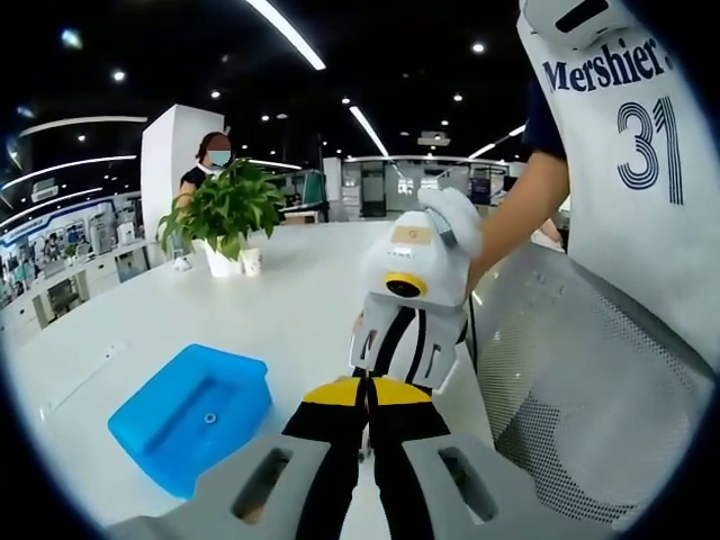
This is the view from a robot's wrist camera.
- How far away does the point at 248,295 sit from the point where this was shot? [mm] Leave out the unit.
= 507
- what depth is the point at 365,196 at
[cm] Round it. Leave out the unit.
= 531
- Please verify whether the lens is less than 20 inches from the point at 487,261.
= yes
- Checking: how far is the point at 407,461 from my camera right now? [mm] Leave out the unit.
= 45
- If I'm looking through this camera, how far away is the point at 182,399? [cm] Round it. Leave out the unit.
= 19
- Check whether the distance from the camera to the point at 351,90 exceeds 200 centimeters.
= yes
